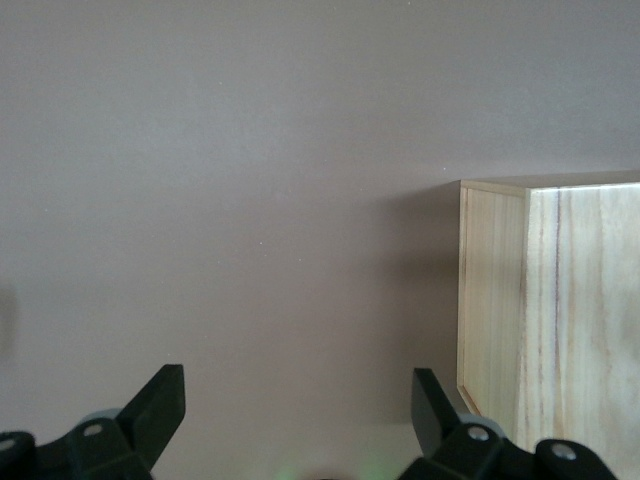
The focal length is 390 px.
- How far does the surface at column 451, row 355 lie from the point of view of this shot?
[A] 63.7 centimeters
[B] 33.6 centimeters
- [A] 63.7 centimeters
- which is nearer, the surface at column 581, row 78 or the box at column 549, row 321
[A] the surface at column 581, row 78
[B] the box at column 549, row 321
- [B] the box at column 549, row 321
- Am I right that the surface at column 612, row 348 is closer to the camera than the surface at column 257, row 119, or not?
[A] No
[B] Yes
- [B] Yes
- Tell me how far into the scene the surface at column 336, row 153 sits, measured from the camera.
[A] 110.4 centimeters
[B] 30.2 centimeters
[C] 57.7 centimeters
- [C] 57.7 centimeters
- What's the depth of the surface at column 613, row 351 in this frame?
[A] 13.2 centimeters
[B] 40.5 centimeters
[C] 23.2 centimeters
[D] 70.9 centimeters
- [B] 40.5 centimeters
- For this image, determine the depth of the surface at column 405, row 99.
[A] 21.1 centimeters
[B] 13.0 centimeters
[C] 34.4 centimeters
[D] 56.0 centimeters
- [D] 56.0 centimeters
